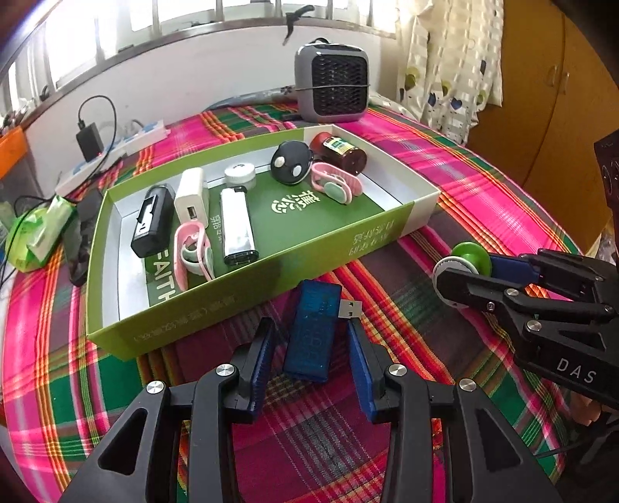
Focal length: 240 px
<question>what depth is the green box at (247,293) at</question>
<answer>11.7 cm</answer>
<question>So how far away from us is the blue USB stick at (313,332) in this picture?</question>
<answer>11.3 cm</answer>
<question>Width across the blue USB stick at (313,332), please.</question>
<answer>2.2 cm</answer>
